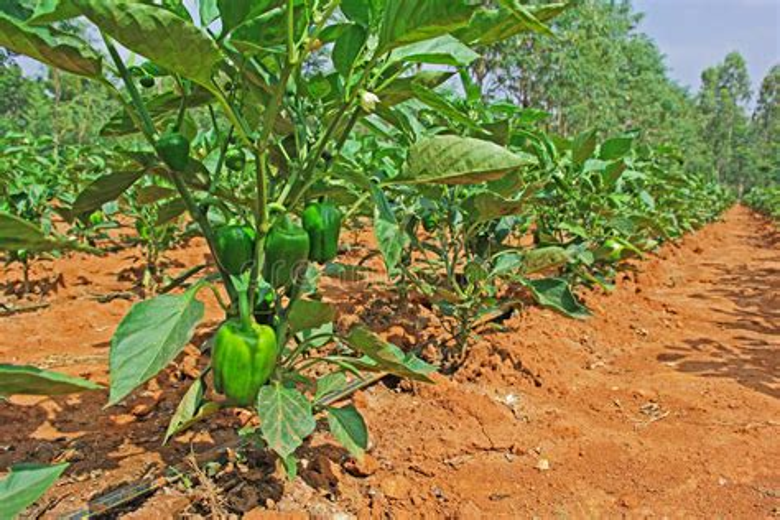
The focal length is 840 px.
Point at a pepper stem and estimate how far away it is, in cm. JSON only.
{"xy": [244, 300], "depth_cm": 92.4}
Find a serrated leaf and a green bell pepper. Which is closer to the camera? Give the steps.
Serrated leaf: pixel (150, 339), depth ≈ 83.8 cm
Green bell pepper: pixel (285, 252), depth ≈ 93.0 cm
Depths: 83.8 < 93.0
Closer: serrated leaf
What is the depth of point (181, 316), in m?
0.87
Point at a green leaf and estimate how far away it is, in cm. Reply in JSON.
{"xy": [459, 162], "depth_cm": 91.5}
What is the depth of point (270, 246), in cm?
93.3
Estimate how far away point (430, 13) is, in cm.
76.5
